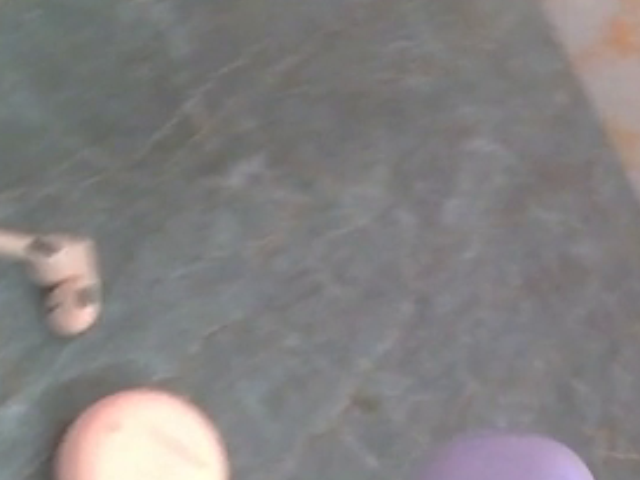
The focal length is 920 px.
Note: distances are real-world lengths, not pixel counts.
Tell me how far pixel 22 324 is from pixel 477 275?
9.35 inches

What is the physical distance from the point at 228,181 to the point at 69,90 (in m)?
0.064

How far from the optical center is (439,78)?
50.7 centimetres

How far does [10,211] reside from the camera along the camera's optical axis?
11.70 inches

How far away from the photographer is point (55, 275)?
287 mm

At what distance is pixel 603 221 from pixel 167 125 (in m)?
0.327

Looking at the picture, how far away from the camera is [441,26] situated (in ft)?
1.745

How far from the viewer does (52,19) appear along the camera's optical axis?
34.1 cm

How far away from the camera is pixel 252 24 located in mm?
416

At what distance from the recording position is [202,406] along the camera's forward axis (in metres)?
0.312

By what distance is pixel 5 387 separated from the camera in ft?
0.890

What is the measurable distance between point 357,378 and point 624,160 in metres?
0.412

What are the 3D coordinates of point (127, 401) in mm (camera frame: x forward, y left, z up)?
(272, 54, -47)

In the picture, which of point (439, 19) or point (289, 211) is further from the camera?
point (439, 19)

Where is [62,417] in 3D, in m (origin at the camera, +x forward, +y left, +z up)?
(0.278, 0.074, -0.052)

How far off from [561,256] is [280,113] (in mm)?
206

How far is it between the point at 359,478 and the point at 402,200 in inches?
5.74

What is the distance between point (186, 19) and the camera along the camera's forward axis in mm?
387

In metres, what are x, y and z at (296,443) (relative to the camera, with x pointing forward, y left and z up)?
(0.331, 0.008, -0.073)
